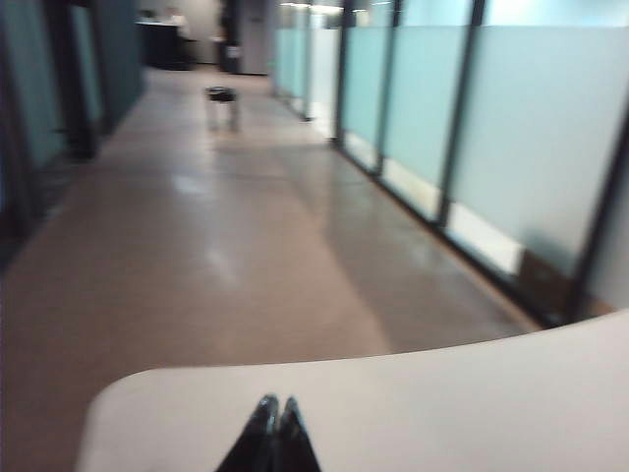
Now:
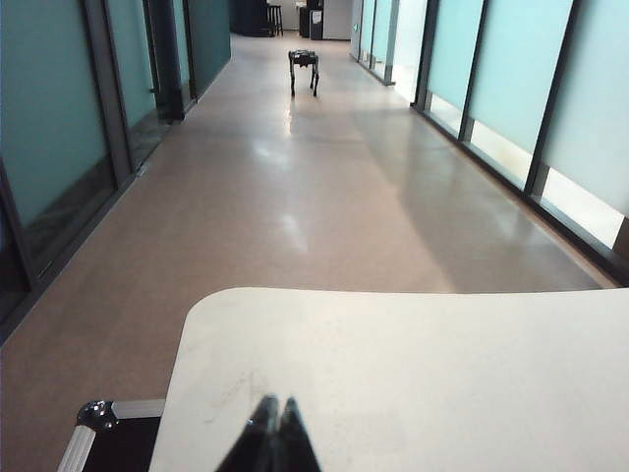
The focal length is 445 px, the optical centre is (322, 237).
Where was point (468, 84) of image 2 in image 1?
[379, 123]
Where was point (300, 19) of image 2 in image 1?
[217, 53]
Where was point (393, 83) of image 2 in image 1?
[311, 119]
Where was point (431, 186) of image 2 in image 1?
[351, 220]
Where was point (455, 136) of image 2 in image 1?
[370, 171]
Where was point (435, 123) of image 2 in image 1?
[352, 159]
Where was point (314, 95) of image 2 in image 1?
[233, 131]
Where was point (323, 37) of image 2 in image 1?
[242, 72]
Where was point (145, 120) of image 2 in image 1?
[53, 161]
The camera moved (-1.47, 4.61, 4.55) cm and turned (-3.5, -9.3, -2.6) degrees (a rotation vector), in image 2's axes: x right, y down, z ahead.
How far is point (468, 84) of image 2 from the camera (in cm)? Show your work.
In image 1: (379, 123)
Lens distortion: small
Corrected for the turn = (379, 123) rotated by (3.5, 9.3, 2.6) degrees = (463, 93)
Disparity in y = 93 - 84 = 9 px, too small to triangulate
Depth ≈ 298.1 cm
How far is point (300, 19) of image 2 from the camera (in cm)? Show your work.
In image 1: (217, 53)
Lens distortion: small
Corrected for the turn = (217, 53) rotated by (3.5, 9.3, 2.6) degrees = (298, 22)
Disparity in y = 22 - 19 = 3 px, too small to triangulate
Depth ≈ 698.2 cm
